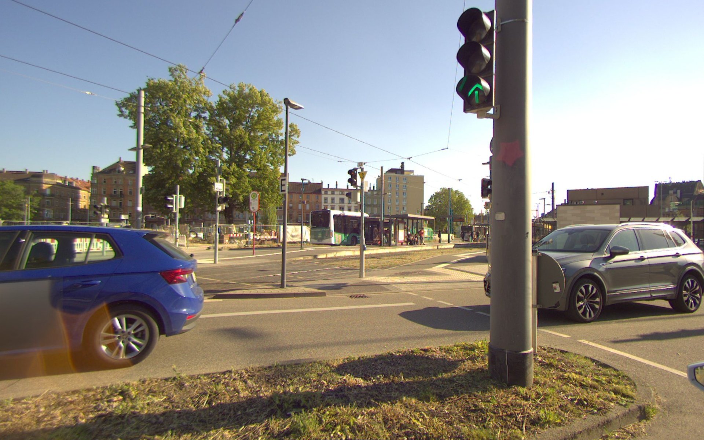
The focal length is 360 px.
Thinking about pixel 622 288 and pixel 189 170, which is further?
pixel 189 170

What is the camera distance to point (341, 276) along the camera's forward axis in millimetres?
11493

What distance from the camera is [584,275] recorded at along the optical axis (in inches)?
240

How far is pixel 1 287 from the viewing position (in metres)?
3.31

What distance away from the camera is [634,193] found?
4739cm

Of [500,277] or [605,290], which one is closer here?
[500,277]

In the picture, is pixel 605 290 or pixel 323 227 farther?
pixel 323 227

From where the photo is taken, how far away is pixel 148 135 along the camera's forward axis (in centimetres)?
4040

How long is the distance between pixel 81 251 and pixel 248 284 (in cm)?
558

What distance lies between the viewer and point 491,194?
3.28 metres

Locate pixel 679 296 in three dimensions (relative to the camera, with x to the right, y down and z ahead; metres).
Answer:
(6.35, 1.38, 7.05)

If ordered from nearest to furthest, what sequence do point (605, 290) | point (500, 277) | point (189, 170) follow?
point (500, 277) < point (605, 290) < point (189, 170)

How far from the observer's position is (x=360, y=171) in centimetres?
1186

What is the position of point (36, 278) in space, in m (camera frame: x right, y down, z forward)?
(-3.06, 0.52, 3.47)

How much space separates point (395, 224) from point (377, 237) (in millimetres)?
3106

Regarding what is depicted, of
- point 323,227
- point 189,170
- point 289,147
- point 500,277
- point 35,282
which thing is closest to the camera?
point 500,277

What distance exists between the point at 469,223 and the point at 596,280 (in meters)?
61.6

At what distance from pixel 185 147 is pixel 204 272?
4206 centimetres

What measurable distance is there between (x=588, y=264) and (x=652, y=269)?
166cm

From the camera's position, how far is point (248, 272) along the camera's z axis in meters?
12.5

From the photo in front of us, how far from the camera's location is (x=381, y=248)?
27.4 metres

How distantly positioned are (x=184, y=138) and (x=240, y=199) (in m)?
14.8

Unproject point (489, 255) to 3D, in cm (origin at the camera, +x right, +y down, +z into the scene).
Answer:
(121, 28, 323)
